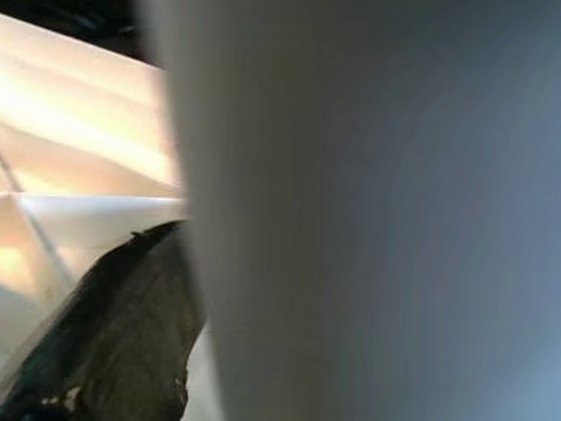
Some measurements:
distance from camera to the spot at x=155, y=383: 7.8 centimetres
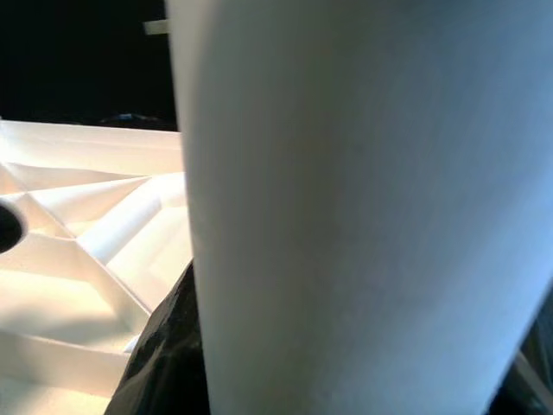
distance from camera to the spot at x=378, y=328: 5.6 centimetres
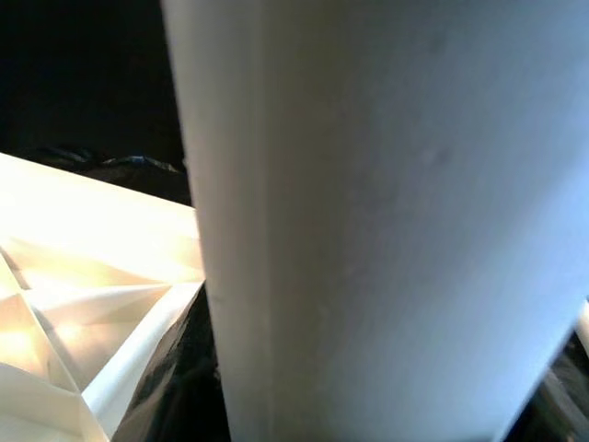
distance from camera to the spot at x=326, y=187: 4.8 centimetres
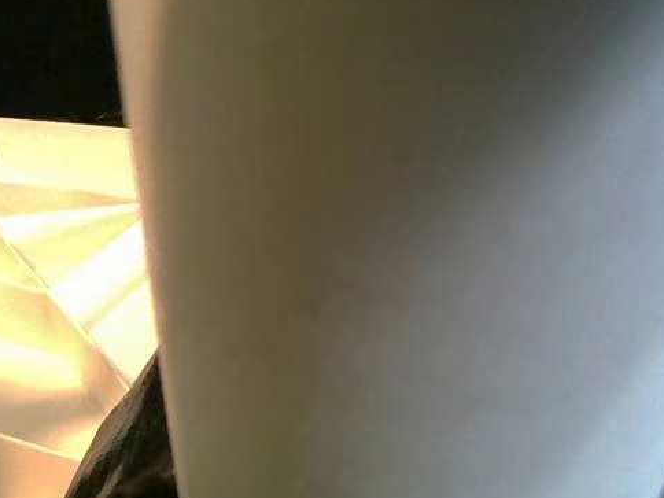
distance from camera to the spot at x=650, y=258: 5.0 centimetres
